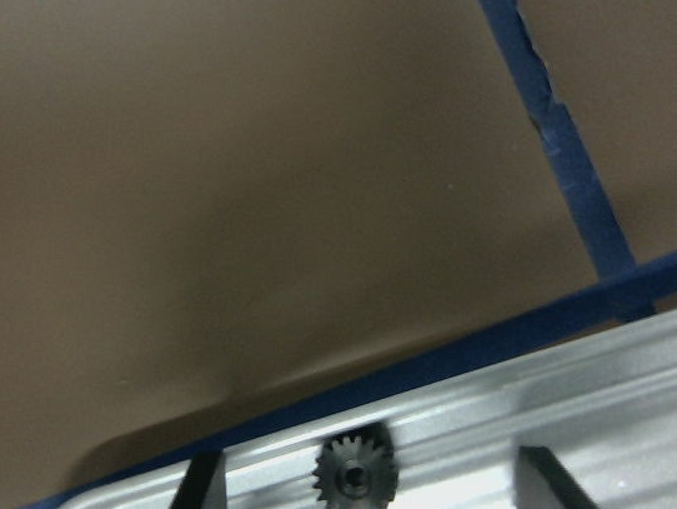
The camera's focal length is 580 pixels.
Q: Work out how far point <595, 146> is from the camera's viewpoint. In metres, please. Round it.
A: about 0.16 metres
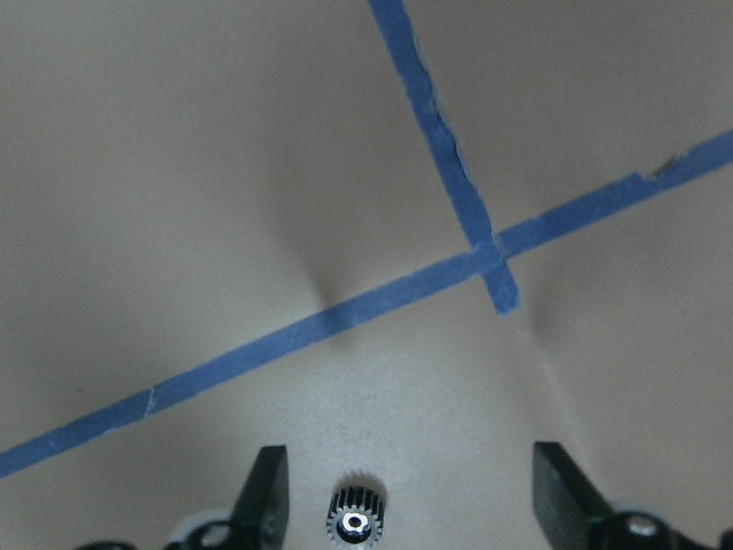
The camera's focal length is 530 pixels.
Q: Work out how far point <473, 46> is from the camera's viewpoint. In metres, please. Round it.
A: about 0.17 metres
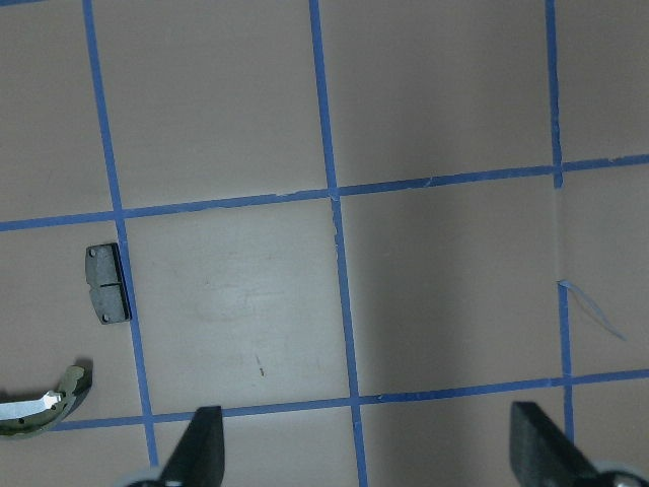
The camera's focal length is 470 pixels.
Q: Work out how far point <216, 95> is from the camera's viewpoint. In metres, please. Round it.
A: about 0.51 metres
